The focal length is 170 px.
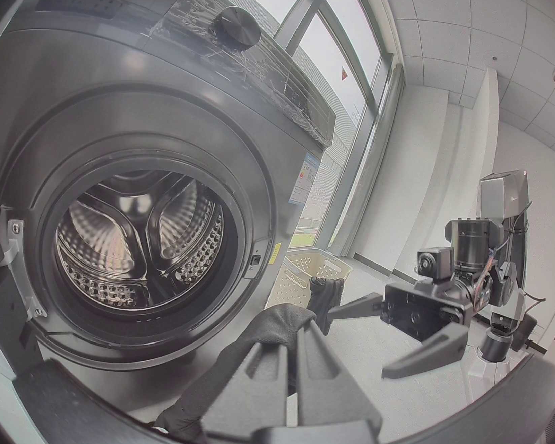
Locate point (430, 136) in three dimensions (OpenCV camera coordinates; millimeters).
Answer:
(1981, -1122, 1638)

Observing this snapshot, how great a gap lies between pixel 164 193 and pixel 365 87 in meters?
2.15

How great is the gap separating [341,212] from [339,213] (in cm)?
7.4

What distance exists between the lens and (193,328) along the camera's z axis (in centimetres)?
30.2

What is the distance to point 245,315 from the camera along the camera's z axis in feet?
1.36

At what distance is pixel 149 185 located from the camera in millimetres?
389

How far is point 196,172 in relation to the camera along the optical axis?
0.21 metres

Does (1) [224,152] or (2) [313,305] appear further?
(2) [313,305]

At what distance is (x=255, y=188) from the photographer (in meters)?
0.29

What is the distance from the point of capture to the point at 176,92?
14.7 centimetres

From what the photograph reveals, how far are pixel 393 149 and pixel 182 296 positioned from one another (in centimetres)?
259.8

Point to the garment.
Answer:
(262, 327)

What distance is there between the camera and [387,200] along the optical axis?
1997 millimetres

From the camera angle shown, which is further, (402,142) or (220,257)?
(402,142)

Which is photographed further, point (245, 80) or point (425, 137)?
point (425, 137)

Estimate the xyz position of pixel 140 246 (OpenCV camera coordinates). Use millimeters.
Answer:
(-401, 70, 433)

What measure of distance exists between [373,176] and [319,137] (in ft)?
6.62

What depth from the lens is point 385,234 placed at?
2022mm
